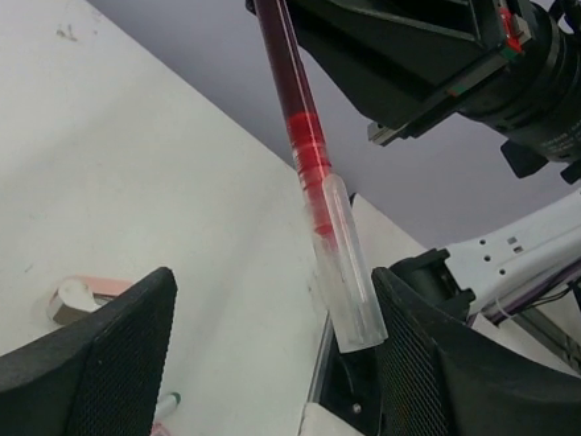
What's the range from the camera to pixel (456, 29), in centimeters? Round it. Maybe 19 cm.
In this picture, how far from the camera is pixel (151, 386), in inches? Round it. 5 in from the camera.
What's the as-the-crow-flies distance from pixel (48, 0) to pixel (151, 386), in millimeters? roughly 671 mm
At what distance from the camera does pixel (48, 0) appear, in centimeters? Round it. About 64 cm.
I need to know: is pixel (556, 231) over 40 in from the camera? no
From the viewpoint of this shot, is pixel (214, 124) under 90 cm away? yes
